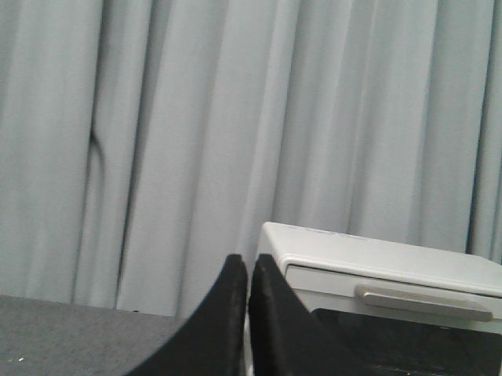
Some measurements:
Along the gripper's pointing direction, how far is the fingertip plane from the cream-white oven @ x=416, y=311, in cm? Around 22.5 cm to go.
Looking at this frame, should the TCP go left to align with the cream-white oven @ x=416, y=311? Nope
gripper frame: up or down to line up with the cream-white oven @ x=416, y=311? Shift down.
